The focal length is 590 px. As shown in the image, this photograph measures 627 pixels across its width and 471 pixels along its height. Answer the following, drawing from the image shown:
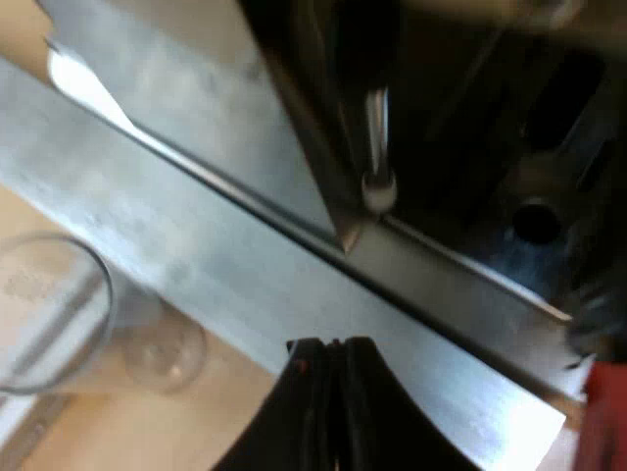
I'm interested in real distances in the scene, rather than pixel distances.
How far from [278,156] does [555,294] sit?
0.375 ft

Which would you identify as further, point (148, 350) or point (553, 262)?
point (148, 350)

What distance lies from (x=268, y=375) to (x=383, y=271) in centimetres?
8.4

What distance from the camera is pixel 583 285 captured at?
221mm

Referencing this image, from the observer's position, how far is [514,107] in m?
0.245

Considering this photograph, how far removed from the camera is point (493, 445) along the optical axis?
8.38 inches

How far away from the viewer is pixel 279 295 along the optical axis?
0.238m

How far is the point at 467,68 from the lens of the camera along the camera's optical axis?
0.249 meters

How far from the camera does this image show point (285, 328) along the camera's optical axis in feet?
0.767

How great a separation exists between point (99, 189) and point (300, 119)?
0.434 ft

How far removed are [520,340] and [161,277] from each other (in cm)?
14.4

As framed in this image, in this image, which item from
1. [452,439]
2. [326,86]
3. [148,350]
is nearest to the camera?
[326,86]

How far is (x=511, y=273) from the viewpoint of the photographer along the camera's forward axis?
0.226 m

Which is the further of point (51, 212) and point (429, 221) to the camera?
point (51, 212)

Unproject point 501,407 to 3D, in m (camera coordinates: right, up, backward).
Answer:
(0.065, -0.057, -0.216)

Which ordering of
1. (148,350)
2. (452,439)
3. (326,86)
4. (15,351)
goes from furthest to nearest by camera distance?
(148,350) > (452,439) > (15,351) > (326,86)

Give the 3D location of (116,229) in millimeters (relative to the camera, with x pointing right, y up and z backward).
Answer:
(-88, 9, -255)

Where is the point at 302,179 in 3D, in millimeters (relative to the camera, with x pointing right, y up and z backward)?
(-7, 25, -205)

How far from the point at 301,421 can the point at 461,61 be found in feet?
0.669

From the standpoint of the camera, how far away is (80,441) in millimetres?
282

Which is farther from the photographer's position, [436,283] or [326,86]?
[436,283]

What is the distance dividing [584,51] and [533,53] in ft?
0.068

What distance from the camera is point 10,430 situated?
0.843 ft
